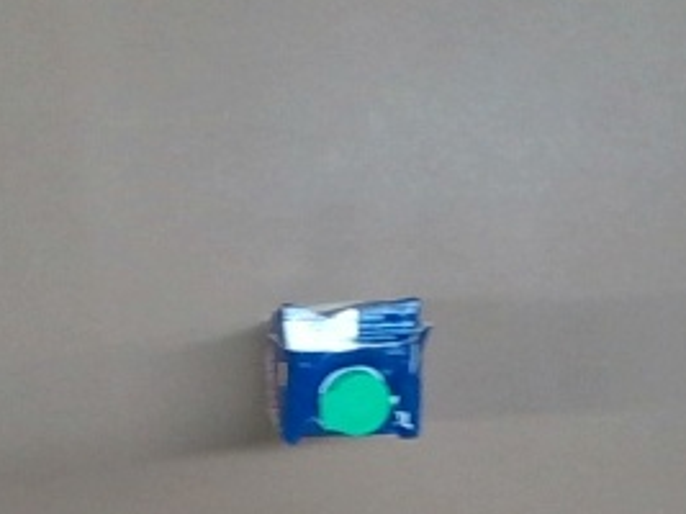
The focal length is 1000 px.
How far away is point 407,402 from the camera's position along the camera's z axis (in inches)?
18.79

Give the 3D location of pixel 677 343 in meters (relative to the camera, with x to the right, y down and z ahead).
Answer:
(0.224, 0.060, 0.683)

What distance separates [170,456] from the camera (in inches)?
26.14

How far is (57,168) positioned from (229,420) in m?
0.203

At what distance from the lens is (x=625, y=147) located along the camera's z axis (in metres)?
0.682

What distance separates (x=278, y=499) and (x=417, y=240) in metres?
0.199

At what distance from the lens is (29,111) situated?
663mm

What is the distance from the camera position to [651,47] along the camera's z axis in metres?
0.684

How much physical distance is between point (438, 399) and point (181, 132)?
24.7 cm

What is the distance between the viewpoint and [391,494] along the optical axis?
0.672 meters

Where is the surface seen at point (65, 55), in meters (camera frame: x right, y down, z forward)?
(-0.183, -0.130, 0.664)

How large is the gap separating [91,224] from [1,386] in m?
0.126

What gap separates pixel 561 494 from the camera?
26.68 inches

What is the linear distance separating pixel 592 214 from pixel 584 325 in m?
0.073

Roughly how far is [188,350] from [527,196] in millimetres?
248

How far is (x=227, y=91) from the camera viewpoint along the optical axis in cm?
66.9

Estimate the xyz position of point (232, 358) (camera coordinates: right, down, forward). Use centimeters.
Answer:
(-7.5, 6.9, 66.7)

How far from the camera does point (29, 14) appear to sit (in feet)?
2.177
